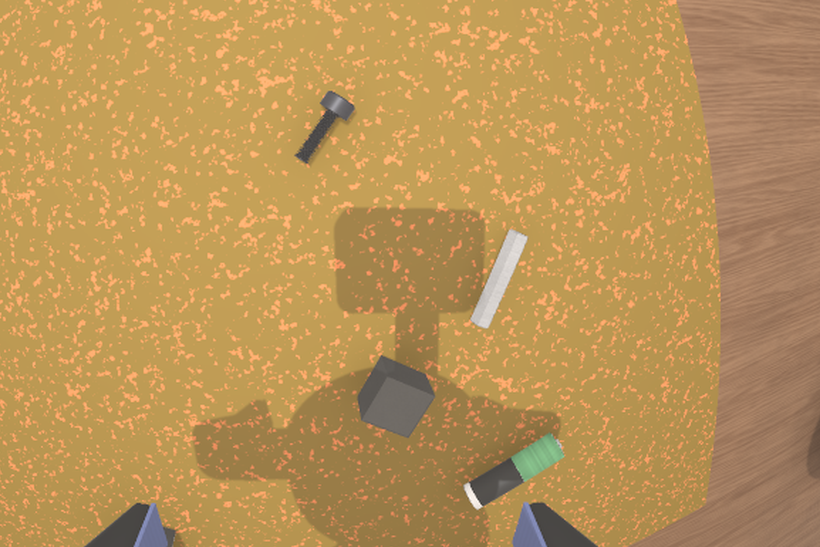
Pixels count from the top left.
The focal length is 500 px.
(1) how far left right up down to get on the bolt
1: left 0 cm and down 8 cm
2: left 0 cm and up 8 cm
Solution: 2
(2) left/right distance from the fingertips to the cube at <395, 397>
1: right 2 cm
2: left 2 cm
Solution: 1
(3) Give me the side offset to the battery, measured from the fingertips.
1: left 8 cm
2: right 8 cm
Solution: 2
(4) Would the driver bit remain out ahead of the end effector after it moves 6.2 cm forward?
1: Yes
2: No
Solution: 1
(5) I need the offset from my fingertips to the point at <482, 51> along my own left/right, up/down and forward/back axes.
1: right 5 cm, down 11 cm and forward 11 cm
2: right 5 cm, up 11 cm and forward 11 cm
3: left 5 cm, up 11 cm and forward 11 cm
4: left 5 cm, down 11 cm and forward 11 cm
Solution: 2
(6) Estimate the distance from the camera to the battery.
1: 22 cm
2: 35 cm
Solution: 1
